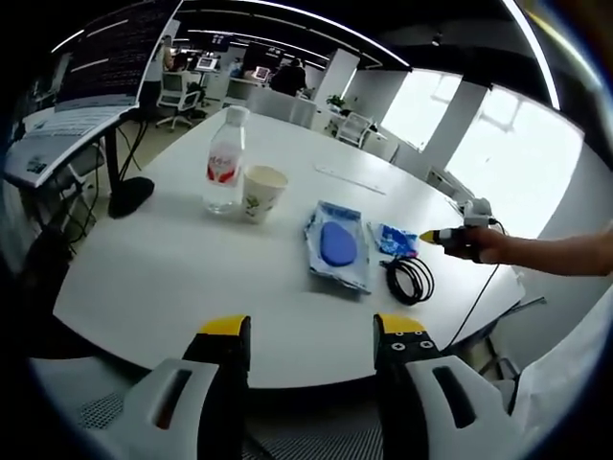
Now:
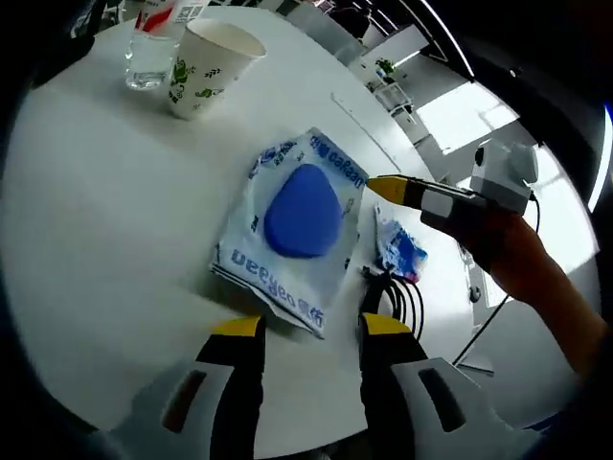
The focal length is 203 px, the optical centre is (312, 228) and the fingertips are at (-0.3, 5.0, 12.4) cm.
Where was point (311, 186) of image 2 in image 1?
[334, 232]
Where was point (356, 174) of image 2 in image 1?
[353, 215]
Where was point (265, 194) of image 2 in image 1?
[316, 244]
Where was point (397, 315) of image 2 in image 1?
[415, 281]
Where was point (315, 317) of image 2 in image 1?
[363, 286]
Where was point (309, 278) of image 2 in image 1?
[353, 272]
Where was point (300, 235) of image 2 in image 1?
[341, 255]
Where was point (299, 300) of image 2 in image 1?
[352, 280]
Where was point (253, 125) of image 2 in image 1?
[286, 211]
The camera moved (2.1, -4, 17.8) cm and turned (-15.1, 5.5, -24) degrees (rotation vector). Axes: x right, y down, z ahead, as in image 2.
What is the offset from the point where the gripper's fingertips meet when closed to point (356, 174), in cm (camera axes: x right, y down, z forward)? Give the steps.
Match in image 1: (353, 215)
Lens distortion: small
Corrected for the turn = (353, 215) rotated by (15.1, -5.5, 24) degrees = (348, 176)
Shift in x = 348 - 356 = -8 px, too small to triangulate
Estimated depth: about 25.1 cm
Right of the camera: about 5.7 cm
Down from the camera: about -6.9 cm
Offset = (right, down, depth) - fingertips = (5.7, -6.9, 25.1) - (-0.3, 5.0, 12.4) = (6.0, -11.9, 12.7) cm
Between the fingers? no
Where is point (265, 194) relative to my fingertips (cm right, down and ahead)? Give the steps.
Match in image 1: (316, 244)
Lens distortion: small
Corrected for the turn = (316, 244) rotated by (15.1, -5.5, 24) degrees = (301, 188)
Shift in x = 301 - 265 = 36 px
Pixels from centre = 301 - 312 = -11 px
Depth = (focal length * move right - pixels from centre * move ahead) / shift = (203 * 2.1 - (-11) * 17.8) / 36 = (426.3 - (-195.8)) / 36 = 622.1 / 36 = 17.3 cm
Right of the camera = (x - centre x) * depth / focal length = (265 - 312) * 17.3 / 203 = -4.0 cm
Down from the camera = (y - centre y) * depth / focal length = (194 - 228) * 17.3 / 203 = -2.9 cm
Offset = (right, down, depth) - fingertips = (-4.0, -2.9, 17.3) - (-0.3, 5.0, 12.4) = (-3.7, -7.9, 4.9) cm
Between the fingers? no
